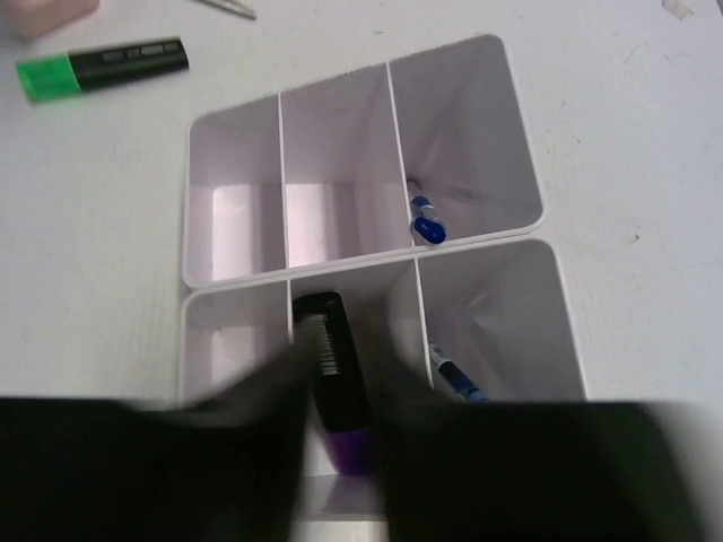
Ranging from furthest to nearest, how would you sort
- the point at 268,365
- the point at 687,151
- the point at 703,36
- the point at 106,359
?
the point at 703,36 → the point at 687,151 → the point at 106,359 → the point at 268,365

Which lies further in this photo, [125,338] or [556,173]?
[556,173]

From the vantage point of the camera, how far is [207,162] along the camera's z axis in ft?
0.831

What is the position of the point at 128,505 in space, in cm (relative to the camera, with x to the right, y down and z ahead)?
(-1.7, 1.6, 3.1)

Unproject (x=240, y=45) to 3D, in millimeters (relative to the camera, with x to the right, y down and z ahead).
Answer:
(-92, -175, 331)

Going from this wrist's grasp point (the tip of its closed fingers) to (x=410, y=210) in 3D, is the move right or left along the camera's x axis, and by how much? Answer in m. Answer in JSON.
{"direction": "right", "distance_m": 0.027}

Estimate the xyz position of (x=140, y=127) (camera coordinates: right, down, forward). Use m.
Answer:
(-0.151, -0.103, 0.299)

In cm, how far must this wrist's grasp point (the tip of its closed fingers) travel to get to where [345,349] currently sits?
6.2

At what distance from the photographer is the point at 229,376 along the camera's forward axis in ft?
0.846

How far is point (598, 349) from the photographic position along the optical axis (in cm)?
30.0

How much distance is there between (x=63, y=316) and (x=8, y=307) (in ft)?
0.101

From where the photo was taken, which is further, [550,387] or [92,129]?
[92,129]

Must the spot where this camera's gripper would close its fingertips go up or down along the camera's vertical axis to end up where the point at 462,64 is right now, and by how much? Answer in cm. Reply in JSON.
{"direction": "up", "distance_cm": 11.7}

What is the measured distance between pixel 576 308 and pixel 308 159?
0.209 metres

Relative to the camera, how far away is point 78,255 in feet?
0.876

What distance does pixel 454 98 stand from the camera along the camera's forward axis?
226mm

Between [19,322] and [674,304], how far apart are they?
1.416ft

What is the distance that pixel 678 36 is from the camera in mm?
411

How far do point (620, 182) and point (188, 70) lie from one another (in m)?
0.341

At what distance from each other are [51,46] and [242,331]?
9.71 inches

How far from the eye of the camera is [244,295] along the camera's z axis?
0.204m

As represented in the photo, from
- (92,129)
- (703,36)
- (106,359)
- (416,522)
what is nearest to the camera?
(416,522)

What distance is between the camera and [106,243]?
0.272 m

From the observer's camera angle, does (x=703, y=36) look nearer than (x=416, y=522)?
No

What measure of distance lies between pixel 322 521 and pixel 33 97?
0.317m

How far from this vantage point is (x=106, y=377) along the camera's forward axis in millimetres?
249

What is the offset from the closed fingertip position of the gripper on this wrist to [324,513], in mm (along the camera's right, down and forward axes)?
(-7, 70, 12)
